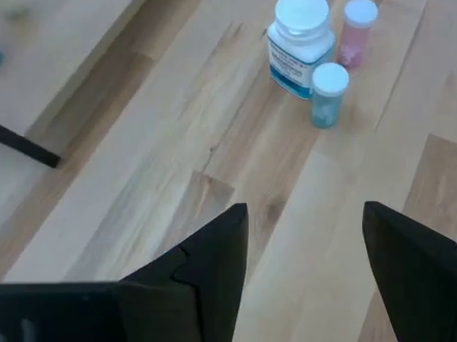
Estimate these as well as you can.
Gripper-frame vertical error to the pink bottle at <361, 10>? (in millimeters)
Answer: Move the gripper 77 mm up.
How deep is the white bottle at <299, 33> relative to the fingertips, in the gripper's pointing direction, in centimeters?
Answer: Looks like 15.5 cm.
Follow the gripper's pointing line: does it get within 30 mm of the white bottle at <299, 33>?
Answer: Nope
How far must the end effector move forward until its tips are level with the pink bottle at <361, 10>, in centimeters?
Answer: Something like 19.4 cm.
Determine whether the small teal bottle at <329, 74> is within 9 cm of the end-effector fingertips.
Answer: Nope
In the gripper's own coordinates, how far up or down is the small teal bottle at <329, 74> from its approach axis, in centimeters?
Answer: Shift 3.1 cm up.
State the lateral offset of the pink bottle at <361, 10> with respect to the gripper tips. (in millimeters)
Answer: Probably 59 mm right.
